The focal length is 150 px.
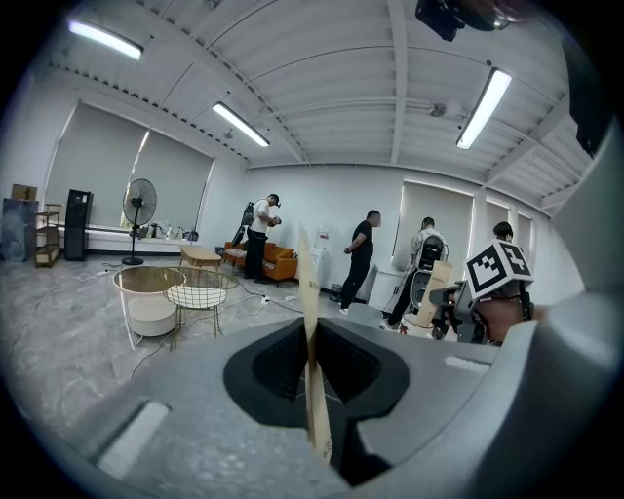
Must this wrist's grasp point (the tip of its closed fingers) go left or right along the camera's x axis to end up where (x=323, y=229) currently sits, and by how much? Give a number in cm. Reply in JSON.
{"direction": "right", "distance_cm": 22.6}

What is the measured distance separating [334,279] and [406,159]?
2739mm

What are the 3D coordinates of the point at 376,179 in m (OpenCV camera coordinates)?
(1.351, -1.383, 2.702)

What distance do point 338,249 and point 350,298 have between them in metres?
1.085

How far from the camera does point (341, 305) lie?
2.198 m

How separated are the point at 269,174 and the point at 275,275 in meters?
2.756

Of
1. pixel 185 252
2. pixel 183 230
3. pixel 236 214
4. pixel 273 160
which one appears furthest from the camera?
pixel 236 214

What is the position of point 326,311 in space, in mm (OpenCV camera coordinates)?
(235, 970, 2114)

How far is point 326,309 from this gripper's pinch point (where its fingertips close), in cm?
226.4

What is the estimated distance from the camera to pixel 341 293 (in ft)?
7.652

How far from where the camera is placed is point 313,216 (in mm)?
3167

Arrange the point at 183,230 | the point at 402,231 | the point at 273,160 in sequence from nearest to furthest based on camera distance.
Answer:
1. the point at 402,231
2. the point at 183,230
3. the point at 273,160

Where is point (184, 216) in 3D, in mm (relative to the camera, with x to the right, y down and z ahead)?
(-3057, -745, 2901)

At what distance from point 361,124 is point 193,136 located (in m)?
3.561

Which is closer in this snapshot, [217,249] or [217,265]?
[217,265]

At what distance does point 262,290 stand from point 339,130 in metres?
3.043

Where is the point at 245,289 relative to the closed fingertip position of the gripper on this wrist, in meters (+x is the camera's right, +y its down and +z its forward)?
(-1.048, 0.626, 2.075)

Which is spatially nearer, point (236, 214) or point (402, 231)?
point (402, 231)

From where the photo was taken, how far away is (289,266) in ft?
9.643

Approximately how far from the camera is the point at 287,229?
3.390 metres

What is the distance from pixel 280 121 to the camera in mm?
2103

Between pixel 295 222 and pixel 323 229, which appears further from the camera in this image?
pixel 295 222

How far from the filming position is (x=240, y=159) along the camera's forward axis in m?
3.655

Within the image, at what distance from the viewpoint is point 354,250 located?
2.216 metres

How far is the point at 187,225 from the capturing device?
3014mm

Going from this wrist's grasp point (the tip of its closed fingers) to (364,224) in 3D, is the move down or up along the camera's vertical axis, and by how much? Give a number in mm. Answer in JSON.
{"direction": "up", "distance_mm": 404}

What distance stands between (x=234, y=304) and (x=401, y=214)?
10.440ft
